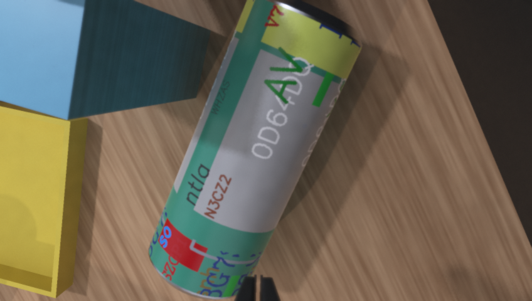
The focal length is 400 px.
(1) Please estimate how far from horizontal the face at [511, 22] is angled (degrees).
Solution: 90
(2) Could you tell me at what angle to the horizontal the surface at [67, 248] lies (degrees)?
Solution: 90
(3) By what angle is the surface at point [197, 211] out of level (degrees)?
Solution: 14
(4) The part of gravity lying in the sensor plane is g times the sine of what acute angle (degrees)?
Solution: 14
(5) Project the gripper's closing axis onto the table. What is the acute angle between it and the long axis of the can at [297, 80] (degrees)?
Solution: 68
